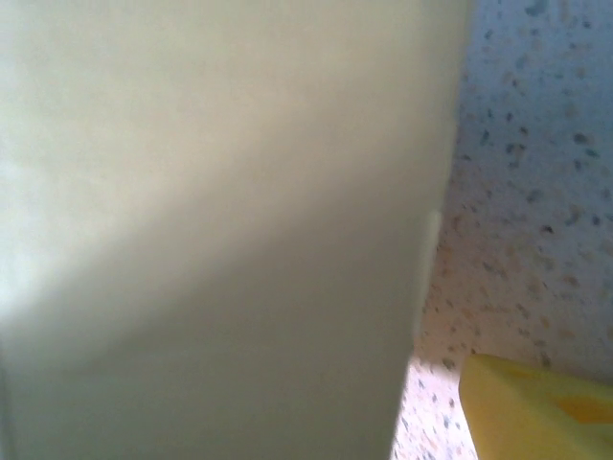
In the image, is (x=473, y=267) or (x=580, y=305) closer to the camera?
(x=580, y=305)

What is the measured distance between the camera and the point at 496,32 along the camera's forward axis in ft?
0.308

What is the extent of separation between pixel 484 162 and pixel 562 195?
0.022m

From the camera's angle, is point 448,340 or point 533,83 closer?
point 533,83

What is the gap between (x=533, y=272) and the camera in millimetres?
89

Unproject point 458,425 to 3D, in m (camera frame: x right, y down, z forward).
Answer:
(0.044, 0.056, 0.110)

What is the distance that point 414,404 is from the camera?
0.125m

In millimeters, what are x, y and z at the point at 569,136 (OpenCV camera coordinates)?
(57, -21, 81)

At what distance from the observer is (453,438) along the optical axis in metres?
0.111

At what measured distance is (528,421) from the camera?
6.6 centimetres

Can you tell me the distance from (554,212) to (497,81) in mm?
36

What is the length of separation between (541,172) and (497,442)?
6.0 centimetres

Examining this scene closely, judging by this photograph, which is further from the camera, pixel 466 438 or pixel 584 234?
pixel 466 438

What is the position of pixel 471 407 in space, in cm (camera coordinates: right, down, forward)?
(3.9, 4.1, 8.8)

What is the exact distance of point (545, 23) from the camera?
0.084 meters

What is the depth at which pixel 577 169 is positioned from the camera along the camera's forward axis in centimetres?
8.0

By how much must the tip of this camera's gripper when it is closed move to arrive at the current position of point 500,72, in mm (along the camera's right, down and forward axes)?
(47, -75, 0)

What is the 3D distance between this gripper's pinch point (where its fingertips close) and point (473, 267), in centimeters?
5.2

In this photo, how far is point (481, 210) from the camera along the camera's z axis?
0.329 feet

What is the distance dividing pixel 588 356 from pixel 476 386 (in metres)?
0.024

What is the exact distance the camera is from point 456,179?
4.19 inches

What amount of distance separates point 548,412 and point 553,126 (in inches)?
2.36

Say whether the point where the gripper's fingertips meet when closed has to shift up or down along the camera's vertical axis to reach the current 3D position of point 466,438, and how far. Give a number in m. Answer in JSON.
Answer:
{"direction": "down", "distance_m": 0.025}
